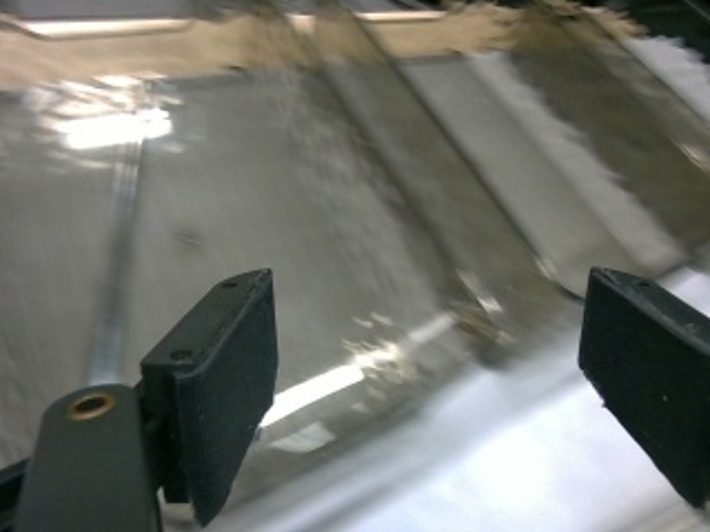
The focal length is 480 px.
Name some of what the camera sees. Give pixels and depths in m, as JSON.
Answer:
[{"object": "thin metal stick", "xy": [118, 267], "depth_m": 0.235}]

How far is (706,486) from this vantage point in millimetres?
65

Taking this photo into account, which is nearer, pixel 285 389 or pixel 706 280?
pixel 285 389

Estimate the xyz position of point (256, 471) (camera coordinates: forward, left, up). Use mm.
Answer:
(197, 39, -83)

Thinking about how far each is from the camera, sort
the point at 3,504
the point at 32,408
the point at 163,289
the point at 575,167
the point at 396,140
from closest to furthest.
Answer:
the point at 3,504
the point at 32,408
the point at 163,289
the point at 396,140
the point at 575,167

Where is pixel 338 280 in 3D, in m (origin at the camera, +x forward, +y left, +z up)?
(0.254, 0.008, -0.007)

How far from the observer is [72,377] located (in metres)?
0.203

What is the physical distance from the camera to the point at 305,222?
0.269 metres

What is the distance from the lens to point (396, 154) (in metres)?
0.265

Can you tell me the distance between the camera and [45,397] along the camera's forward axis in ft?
0.648

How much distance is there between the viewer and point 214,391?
0.232 ft

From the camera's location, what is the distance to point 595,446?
23.2 centimetres

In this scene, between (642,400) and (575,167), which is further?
(575,167)

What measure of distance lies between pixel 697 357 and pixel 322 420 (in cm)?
17.0

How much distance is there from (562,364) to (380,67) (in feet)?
0.620

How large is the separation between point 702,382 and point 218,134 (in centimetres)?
28.1

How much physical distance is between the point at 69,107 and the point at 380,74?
0.583 ft

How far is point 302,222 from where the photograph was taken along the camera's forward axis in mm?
269
